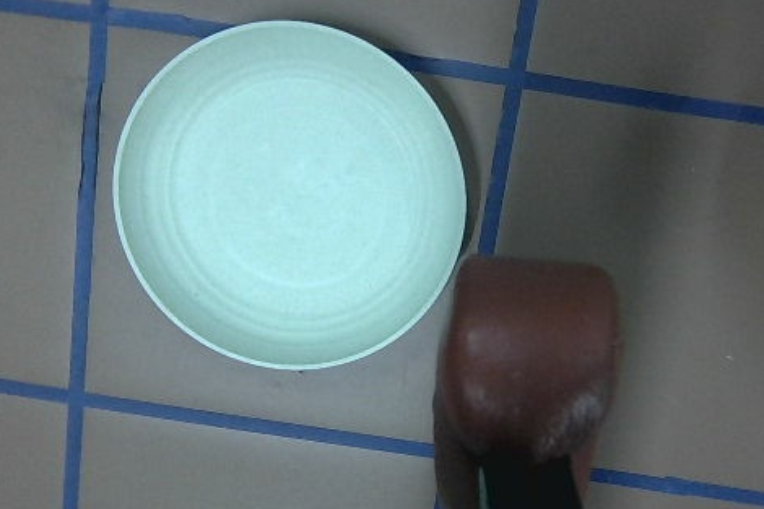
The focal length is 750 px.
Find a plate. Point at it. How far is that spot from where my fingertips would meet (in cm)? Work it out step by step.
Where the fingertips would meet: pixel (522, 498), depth ≈ 16.0 cm
Plate: pixel (291, 200), depth ≈ 45.0 cm
Ahead = object depth - fingertip depth = 45.0 - 16.0 = 29.0 cm
Right of the fingertips ≈ -11.7 cm
Down from the fingertips ≈ -7.3 cm
Distance = √(ahead² + right² + down²) = √(29.0² + (-11.7)² + (-7.3)²) = 32.1 cm
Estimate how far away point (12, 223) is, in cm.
45.8
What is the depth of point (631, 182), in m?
0.449
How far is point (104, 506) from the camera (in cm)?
49.7
